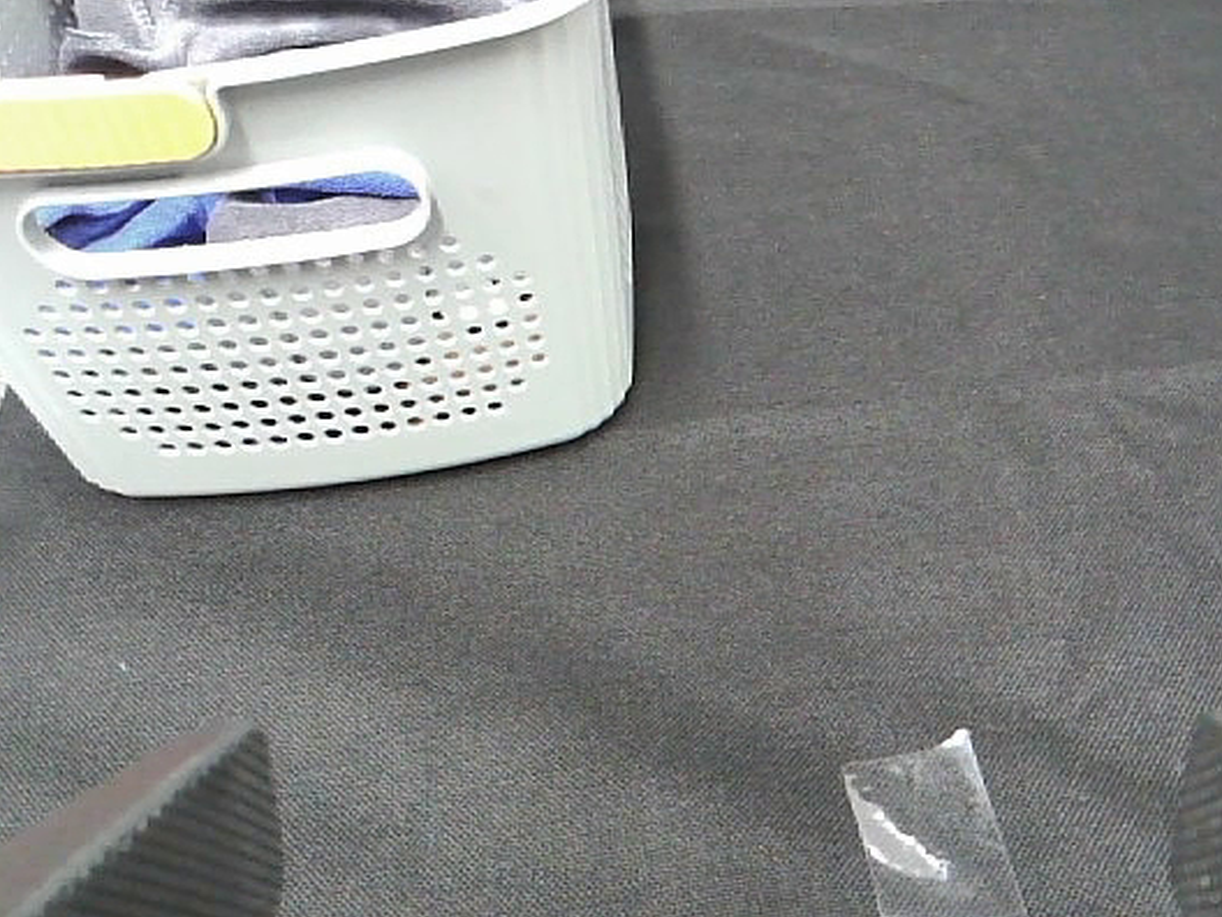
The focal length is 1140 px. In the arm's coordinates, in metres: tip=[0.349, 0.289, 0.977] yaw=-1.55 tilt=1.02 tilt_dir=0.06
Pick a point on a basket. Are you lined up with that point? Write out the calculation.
Basket: pixel (343, 341)
Where the gripper would land if it went straight down: below the picture
Offset right in the picture ≈ -0.140 m
Offset up in the picture ≈ 0.240 m
Picture right, in the arm's axes = (cos(yaw), sin(yaw)) = (cos(-1.55), sin(-1.55)) = (0.021, -1.000)
Picture up, in the arm's axes = (-sin(yaw), cos(yaw)) = (1.000, 0.021)
Move = offset right × picture right + offset up × picture up = -0.140 × (0.021, -1.000) + 0.240 × (1.000, 0.021) = (0.237, 0.145) m
Goal = tip + move = (0.349, 0.289) + (0.237, 0.145) = (0.586, 0.434) m
Distance to move = √(0.237² + 0.145²) = 0.278 m
Lined up (within 0.02 m)? 0.278 ≥ 0.02, so no
